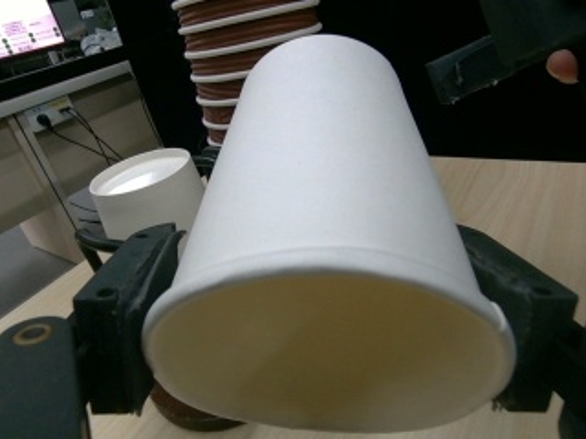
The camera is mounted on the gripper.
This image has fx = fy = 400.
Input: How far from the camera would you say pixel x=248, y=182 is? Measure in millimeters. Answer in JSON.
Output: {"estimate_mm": 71}
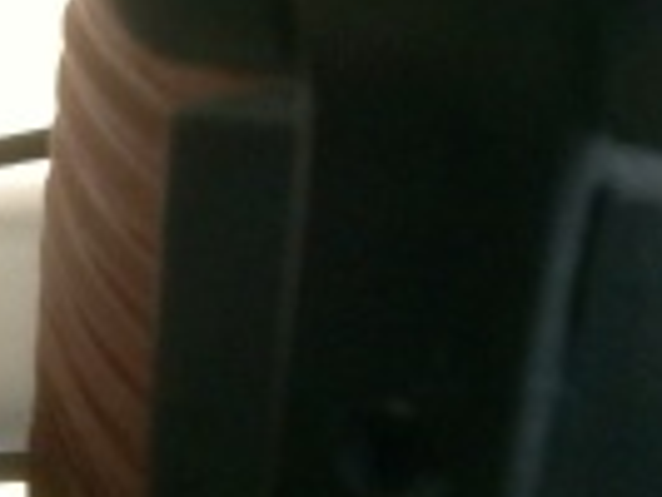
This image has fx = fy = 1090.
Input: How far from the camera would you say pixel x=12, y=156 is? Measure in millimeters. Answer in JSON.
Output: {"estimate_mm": 223}
